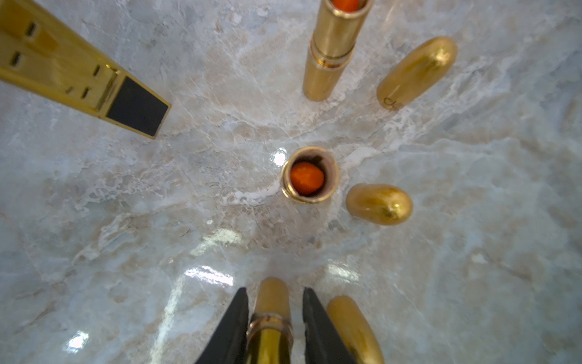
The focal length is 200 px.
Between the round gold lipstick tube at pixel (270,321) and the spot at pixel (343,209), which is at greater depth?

Comparing the spot at pixel (343,209) and the round gold lipstick tube at pixel (270,321), the more distant object is the spot at pixel (343,209).

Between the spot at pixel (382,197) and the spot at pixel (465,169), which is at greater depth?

Comparing the spot at pixel (465,169) and the spot at pixel (382,197), the more distant object is the spot at pixel (465,169).

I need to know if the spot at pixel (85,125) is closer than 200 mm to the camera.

Yes.

